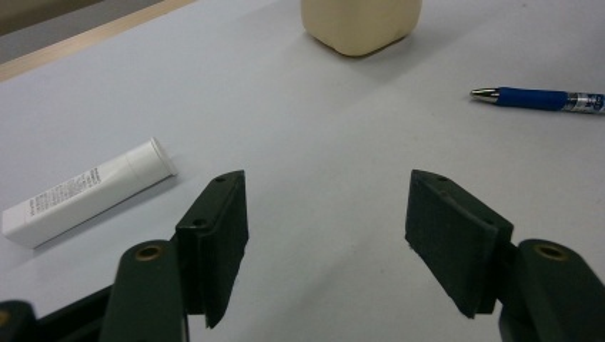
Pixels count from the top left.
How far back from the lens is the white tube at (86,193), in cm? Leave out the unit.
17.1
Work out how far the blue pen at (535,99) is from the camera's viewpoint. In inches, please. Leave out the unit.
7.9
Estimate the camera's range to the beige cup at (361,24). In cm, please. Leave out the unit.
22.9
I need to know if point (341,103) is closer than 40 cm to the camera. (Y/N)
Y
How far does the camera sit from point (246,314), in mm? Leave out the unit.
142
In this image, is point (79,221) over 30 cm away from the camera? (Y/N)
N
